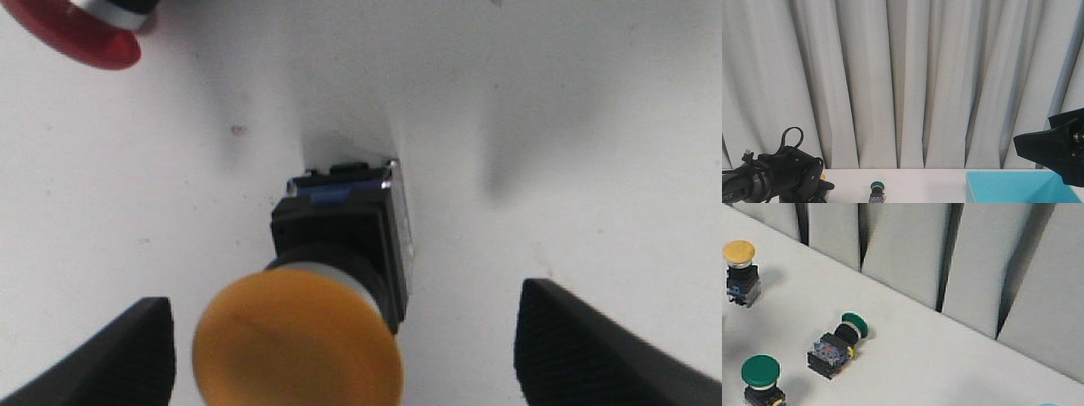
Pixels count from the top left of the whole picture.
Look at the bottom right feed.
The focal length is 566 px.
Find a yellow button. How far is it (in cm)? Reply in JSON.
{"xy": [739, 257], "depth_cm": 66.1}
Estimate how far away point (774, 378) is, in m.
0.55
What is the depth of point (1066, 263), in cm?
54.6
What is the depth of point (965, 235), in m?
0.60
